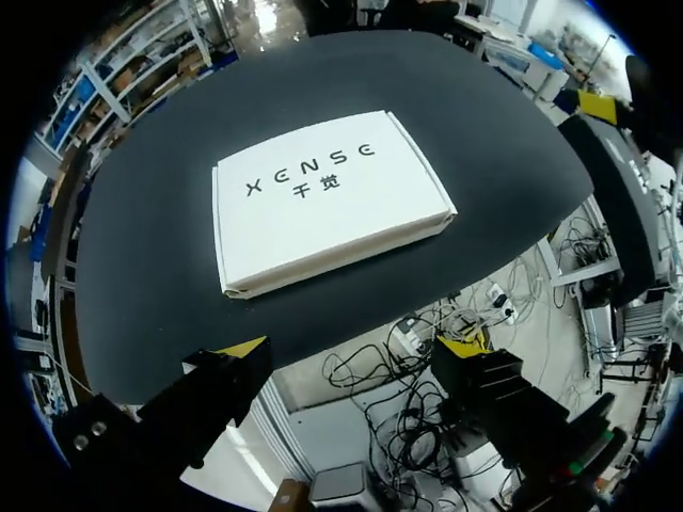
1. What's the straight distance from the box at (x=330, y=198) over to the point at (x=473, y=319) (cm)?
96.7 cm
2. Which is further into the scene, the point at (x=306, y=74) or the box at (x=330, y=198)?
the point at (x=306, y=74)
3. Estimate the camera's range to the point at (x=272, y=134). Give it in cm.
25.3 cm
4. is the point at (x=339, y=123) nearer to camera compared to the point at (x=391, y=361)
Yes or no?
yes
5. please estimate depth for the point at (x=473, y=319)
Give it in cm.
89.4 cm
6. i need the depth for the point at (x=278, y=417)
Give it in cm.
77.9 cm
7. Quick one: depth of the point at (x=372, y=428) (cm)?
72.2 cm
